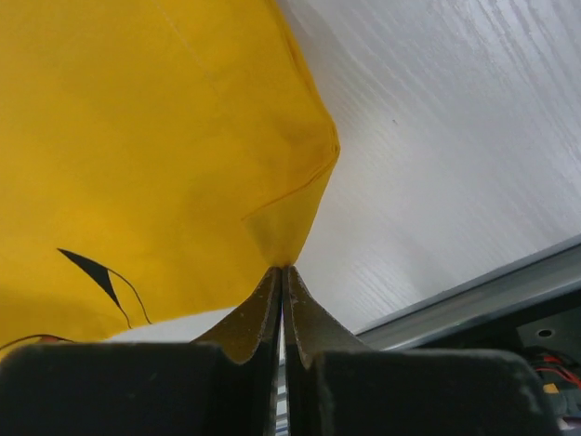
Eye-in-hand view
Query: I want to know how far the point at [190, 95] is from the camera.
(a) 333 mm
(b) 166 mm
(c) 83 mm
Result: (b) 166 mm
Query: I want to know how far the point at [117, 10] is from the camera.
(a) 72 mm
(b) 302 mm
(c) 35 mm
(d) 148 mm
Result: (d) 148 mm
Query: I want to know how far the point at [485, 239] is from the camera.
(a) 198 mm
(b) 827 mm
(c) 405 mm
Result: (a) 198 mm
